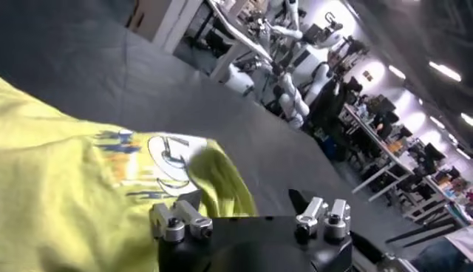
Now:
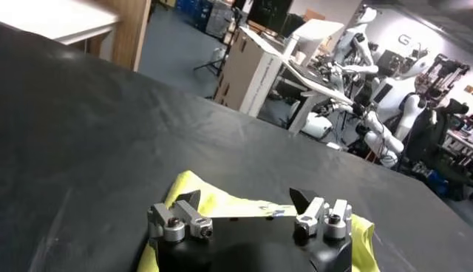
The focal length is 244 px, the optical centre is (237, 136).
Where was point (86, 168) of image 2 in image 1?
out of view
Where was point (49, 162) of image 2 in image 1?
out of view
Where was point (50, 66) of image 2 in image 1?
out of view
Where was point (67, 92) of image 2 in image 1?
out of view
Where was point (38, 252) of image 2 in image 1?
out of view
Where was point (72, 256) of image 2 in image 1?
out of view
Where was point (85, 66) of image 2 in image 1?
out of view
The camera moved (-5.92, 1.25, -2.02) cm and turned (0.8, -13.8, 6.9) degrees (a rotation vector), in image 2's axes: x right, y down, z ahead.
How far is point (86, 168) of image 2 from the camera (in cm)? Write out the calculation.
Same point in image 1: out of view, so can't triangulate
Depth ≈ 30.8 cm
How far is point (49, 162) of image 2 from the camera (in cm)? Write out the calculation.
Same point in image 1: out of view, so can't triangulate
Depth ≈ 29.4 cm
